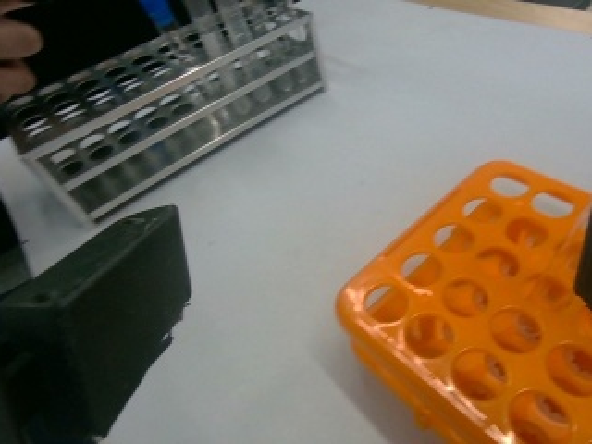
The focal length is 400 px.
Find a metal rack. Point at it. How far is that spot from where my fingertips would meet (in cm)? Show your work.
Where the fingertips would meet: at (384, 245), depth ≈ 11.2 cm
Metal rack: at (82, 132), depth ≈ 27.3 cm
Ahead = object depth − fingertip depth = 27.3 − 11.2 = 16.1 cm
Right of the fingertips ≈ -19.4 cm
Down from the fingertips ≈ -6.8 cm
Distance = √(ahead² + right² + down²) = √(16.1² + (-19.4)² + (-6.8)²) = 26.1 cm
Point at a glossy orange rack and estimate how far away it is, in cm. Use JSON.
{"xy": [480, 337], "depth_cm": 14.8}
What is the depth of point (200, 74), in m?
0.31
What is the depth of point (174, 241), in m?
0.08
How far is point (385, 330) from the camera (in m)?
0.16
